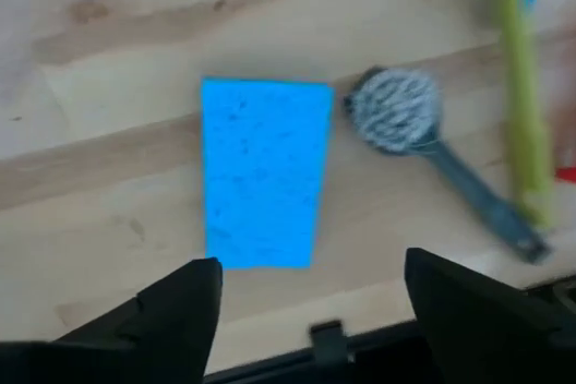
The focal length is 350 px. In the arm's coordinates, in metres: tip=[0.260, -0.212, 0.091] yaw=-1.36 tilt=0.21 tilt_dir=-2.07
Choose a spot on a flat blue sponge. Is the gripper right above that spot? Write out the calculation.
Flat blue sponge: at (266, 168)
Where the gripper would land: (271, 160)
Offset right in the image ≈ -0.002 m
Offset up in the image ≈ -0.005 m
Image right, in the arm's axes = (cos(yaw), sin(yaw)) = (cos(-1.36), sin(-1.36)) = (0.209, -0.978)
Image up, in the arm's axes = (-sin(yaw), cos(yaw)) = (0.978, 0.209)
Move = offset right * image right + offset up * image up = -0.002 * (0.209, -0.978) + (-0.005) * (0.978, 0.209) = (-0.005, 0.001) m
New position = tip + move = (0.260, -0.212) + (-0.005, 0.001) = (0.255, -0.211) m
Distance to move = sqrt((-0.005)^2 + 0.001^2) = 0.005 m
Lined up (within 0.02 m)? 0.005 < 0.02, so yes
